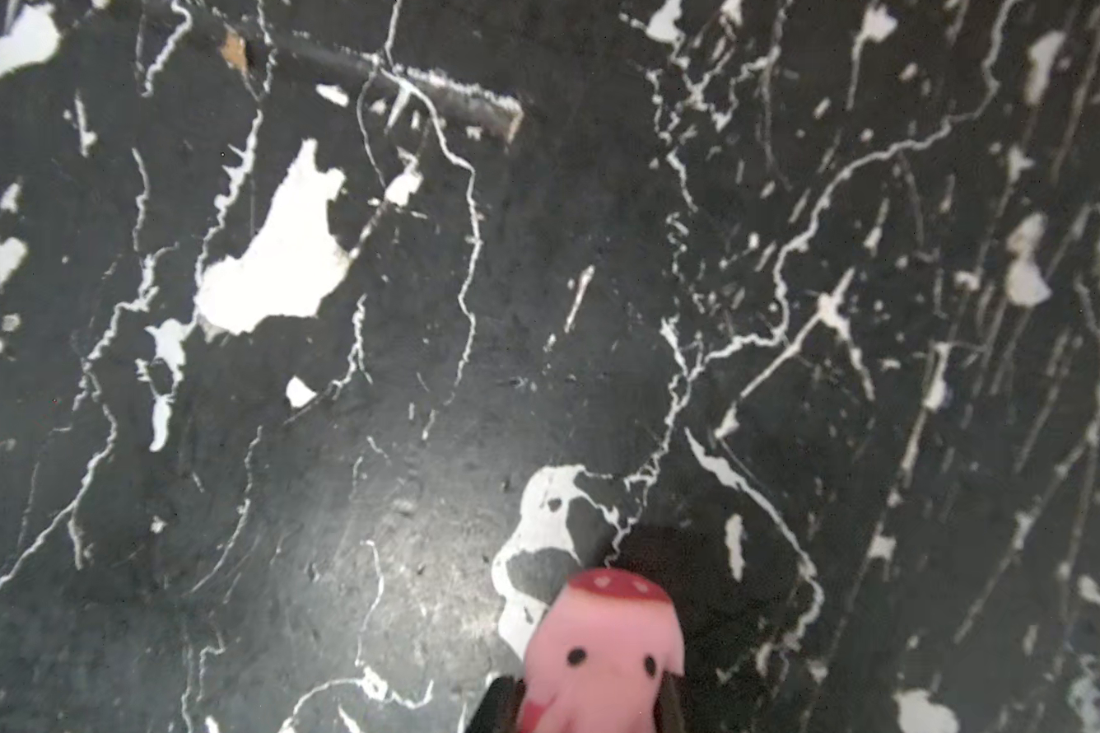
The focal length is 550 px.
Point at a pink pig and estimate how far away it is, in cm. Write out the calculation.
Location: (607, 640)
Edge pixels: (520, 717), (655, 730)
Apparent span = √((655 - 520)² + (730 - 717)²) = 136 px
True span ≈ 1.9 cm
Distance = focal length × true span / apparent span = 550 × 1.9 / 136 = 7.7 cm
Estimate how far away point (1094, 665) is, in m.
0.097
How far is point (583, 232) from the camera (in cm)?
10.5
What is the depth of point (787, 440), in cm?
10.2
